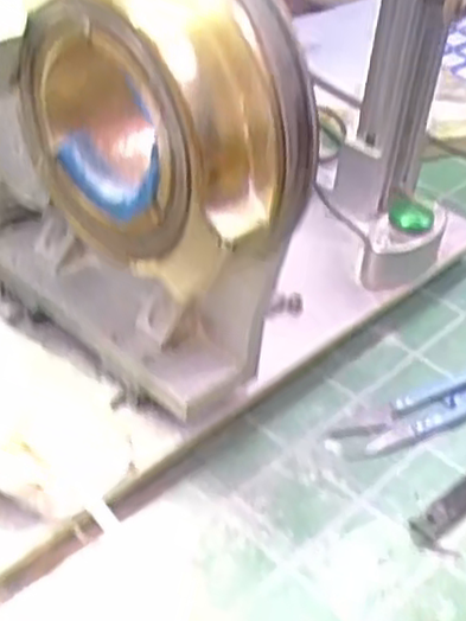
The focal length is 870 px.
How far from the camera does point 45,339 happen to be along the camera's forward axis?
40.8 centimetres

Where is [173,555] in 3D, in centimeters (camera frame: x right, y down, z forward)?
(-2.3, 9.7, 33.9)

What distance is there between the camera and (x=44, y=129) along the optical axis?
12.50 inches

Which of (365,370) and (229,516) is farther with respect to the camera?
(365,370)

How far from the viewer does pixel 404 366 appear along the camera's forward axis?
436 millimetres

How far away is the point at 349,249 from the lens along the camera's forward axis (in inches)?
18.86

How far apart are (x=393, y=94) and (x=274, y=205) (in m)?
0.225

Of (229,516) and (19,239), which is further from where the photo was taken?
(19,239)

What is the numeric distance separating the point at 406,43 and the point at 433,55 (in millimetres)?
16

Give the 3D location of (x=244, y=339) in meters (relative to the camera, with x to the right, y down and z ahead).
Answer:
(0.005, 0.012, 0.363)

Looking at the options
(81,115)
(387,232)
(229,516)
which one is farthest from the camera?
(387,232)

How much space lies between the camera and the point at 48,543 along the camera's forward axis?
31.9 cm

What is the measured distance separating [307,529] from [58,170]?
17.2cm

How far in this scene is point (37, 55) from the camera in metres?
0.300

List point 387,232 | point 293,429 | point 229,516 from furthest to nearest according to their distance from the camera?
point 387,232
point 293,429
point 229,516

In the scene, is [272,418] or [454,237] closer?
[272,418]

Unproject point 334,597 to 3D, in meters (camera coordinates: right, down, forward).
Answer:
(0.039, 0.110, 0.330)

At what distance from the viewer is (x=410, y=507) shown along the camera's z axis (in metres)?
0.367

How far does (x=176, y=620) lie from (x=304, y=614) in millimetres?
48

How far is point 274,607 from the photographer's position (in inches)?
12.78

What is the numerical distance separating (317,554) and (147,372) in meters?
0.101

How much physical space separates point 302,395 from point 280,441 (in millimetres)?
30

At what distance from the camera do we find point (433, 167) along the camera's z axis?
1.920 ft
